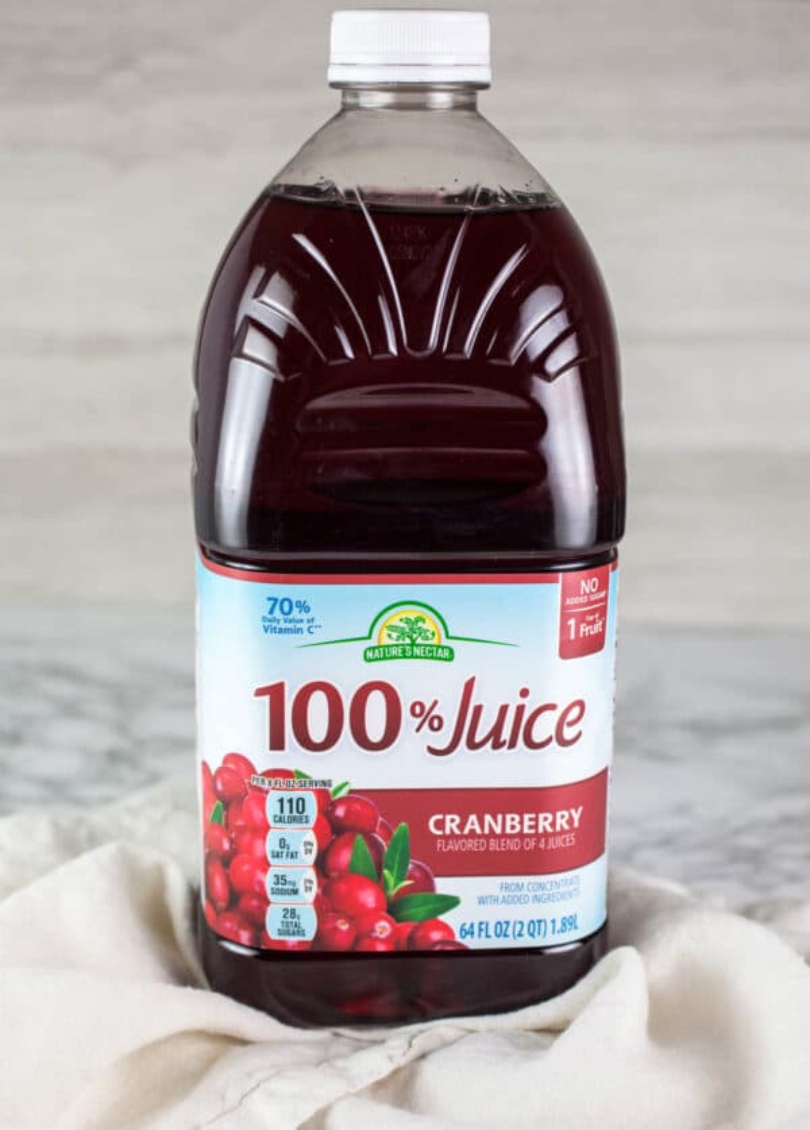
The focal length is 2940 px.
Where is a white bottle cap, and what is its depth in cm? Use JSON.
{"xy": [409, 46], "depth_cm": 78.8}
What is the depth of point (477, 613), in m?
0.796
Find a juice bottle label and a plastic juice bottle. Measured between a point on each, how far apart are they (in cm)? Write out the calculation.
Juice bottle label: pixel (404, 758), depth ~ 80.7 cm
Plastic juice bottle: pixel (404, 562), depth ~ 79.4 cm
Offset across the image ~ 5.4 cm
Depth offset = 80.7 - 79.4 = 1.3 cm
Straight-line distance = sqrt(offset across the image**2 + depth offset**2) = sqrt(5.4**2 + 1.3**2) = 5.6 cm
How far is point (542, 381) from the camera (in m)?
0.797
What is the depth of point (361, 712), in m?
0.801
